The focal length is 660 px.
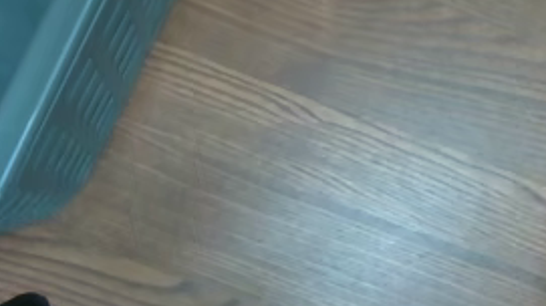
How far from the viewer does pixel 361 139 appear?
0.526m

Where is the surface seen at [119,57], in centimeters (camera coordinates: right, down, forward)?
(-8.0, -5.2, 36.7)

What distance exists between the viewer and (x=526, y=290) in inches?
20.10

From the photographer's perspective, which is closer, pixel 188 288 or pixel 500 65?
pixel 188 288

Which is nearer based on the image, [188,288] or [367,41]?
[188,288]

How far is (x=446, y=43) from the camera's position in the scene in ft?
1.772

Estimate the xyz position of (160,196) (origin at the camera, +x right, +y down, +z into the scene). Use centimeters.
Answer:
(-8.1, 3.1, 51.5)

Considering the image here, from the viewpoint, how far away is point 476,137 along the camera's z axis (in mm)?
529

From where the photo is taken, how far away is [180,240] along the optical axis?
51.0cm

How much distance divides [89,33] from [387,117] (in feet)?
1.052

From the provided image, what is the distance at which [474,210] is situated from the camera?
52.0 cm

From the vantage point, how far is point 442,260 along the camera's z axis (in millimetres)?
513

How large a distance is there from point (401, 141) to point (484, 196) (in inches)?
3.22

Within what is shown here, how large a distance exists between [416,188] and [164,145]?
199 millimetres

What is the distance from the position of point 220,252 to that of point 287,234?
0.166 ft

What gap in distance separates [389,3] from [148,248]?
274 millimetres

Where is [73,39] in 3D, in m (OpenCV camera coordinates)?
(-0.069, -0.041, 0.243)

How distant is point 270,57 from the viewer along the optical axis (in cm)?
53.4

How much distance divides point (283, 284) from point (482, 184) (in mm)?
179

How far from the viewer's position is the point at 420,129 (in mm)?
528
